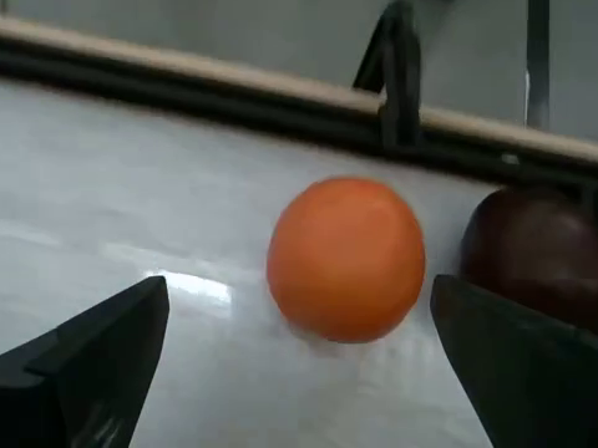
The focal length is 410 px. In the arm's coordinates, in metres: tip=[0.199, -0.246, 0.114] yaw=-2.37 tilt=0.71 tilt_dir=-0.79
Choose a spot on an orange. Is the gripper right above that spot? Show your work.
Orange: pixel (345, 258)
Going straight down, the gripper lands at: (282, 335)
Error right in the image ≈ 0.025 m
Error up in the image ≈ 0.027 m
Image right, in the arm's axes = (cos(yaw), sin(yaw)) = (cos(-2.37), sin(-2.37)) = (-0.717, -0.697)
Image up, in the arm's axes = (-sin(yaw), cos(yaw)) = (0.697, -0.717)
Move = error right * image right + error up * image up = 0.025 * (-0.717, -0.697) + 0.027 * (0.697, -0.717) = (0.001, -0.037) m
Goal = tip + move = (0.199, -0.246) + (0.001, -0.037) = (0.200, -0.283) m
Length of the move = sqrt(0.001^2 + (-0.037)^2) = 0.037 m
Lined up (within 0.02 m)? 0.037 >= 0.02, so no
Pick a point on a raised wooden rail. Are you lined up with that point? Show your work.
Raised wooden rail: pixel (233, 87)
Going straight down, the gripper lands at: (282, 335)
Error right in the image ≈ -0.030 m
Error up in the image ≈ 0.146 m
Image right, in the arm's axes = (cos(yaw), sin(yaw)) = (cos(-2.37), sin(-2.37)) = (-0.717, -0.697)
Image up, in the arm's axes = (-sin(yaw), cos(yaw)) = (0.697, -0.717)
Move = error right * image right + error up * image up = -0.030 * (-0.717, -0.697) + 0.146 * (0.697, -0.717) = (0.123, -0.084) m
Goal = tip + move = (0.199, -0.246) + (0.123, -0.084) = (0.322, -0.330) m
Length of the move = sqrt(0.123^2 + (-0.084)^2) = 0.149 m
Lined up (within 0.02 m)? 0.149 >= 0.02, so no
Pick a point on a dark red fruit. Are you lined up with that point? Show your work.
Dark red fruit: pixel (545, 255)
Going straight down, the gripper lands at: (282, 335)
Error right in the image ≈ 0.118 m
Error up in the image ≈ 0.031 m
Image right, in the arm's axes = (cos(yaw), sin(yaw)) = (cos(-2.37), sin(-2.37)) = (-0.717, -0.697)
Image up, in the arm's axes = (-sin(yaw), cos(yaw)) = (0.697, -0.717)
Move = error right * image right + error up * image up = 0.118 * (-0.717, -0.697) + 0.031 * (0.697, -0.717) = (-0.063, -0.104) m
Goal = tip + move = (0.199, -0.246) + (-0.063, -0.104) = (0.136, -0.350) m
Length of the move = sqrt((-0.063)^2 + (-0.104)^2) = 0.122 m
Lined up (within 0.02 m)? 0.122 >= 0.02, so no
